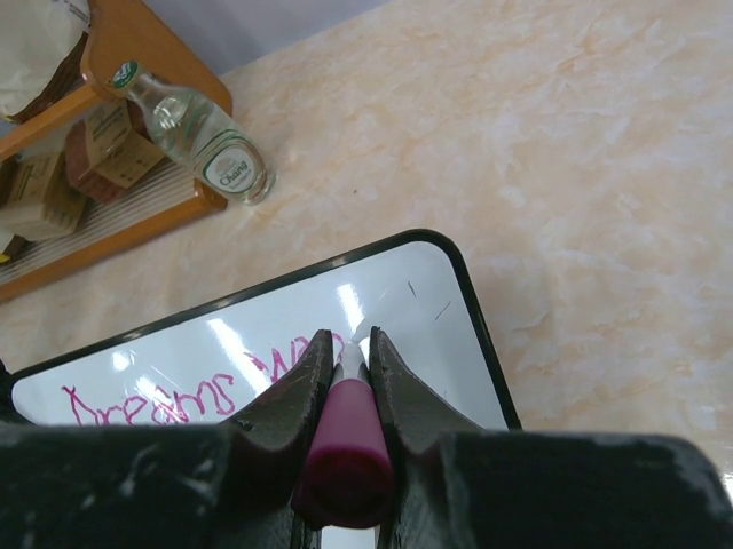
Query: True or false: from the camera, it is false that the magenta marker near column 345, row 491 is right of the bottle near column 187, row 125?
Result: false
Query: If the bottle near column 187, row 125 were pushed to the left in the image, would it end up nearer the photo's centre?
Result: no
Query: If the two objects were slid sideways until they lined up along the camera's line of sight, which would block the other from view, the magenta marker near column 345, row 491 or the bottle near column 187, row 125?
Result: the magenta marker
Query: With the gripper at the image centre, which of its sides is more likely to bump the whiteboard near column 197, row 365, right or left?
Result: left
